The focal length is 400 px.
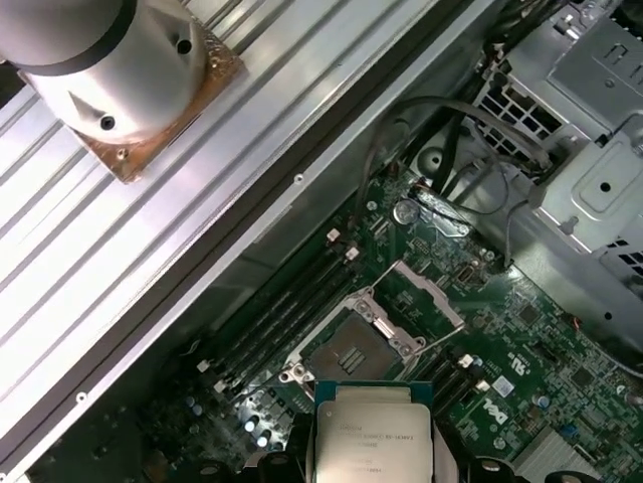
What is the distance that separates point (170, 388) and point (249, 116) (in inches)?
9.72

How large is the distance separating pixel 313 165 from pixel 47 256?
1.047 feet

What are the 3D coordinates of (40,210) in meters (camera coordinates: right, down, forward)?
(-0.267, -0.033, 0.375)

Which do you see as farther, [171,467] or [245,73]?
[245,73]

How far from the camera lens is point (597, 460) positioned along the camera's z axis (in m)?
0.29

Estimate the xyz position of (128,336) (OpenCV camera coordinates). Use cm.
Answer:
(-8.6, 4.1, 17.7)

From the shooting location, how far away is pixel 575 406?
11.60 inches

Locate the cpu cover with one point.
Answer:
(427, 303)

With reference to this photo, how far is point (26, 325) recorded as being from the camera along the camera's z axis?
36.4cm

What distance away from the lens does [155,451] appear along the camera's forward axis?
29.4cm

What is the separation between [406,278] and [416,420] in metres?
0.17

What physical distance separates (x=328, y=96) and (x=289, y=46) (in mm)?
62

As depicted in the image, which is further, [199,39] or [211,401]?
[199,39]

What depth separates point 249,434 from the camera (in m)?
0.31

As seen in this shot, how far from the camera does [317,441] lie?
0.15 m

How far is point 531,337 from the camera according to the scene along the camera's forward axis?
0.997 ft

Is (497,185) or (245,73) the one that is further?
(245,73)

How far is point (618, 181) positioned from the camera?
0.765ft
